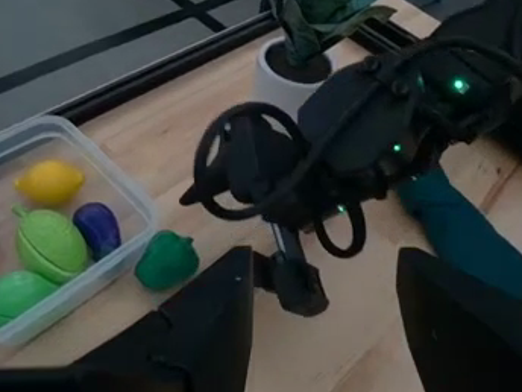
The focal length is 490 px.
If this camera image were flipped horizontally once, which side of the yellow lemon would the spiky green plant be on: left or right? left
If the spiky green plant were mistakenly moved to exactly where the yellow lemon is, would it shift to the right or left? left
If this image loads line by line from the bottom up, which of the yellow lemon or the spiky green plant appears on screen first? the yellow lemon
